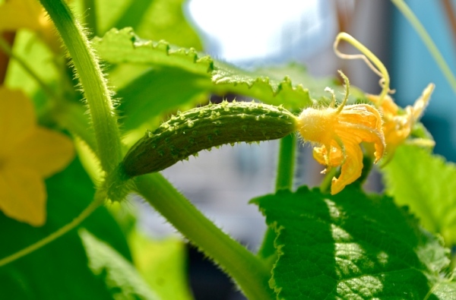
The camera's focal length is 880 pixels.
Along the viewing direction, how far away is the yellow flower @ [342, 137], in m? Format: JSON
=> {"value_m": 0.238}
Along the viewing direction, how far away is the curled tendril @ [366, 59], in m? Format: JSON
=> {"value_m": 0.273}
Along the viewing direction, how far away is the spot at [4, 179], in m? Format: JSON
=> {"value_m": 0.314}
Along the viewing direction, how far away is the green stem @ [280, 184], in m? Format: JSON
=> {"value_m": 0.292}
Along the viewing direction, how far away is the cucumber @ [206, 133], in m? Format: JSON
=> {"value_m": 0.224}
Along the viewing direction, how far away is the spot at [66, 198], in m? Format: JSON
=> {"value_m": 0.352}
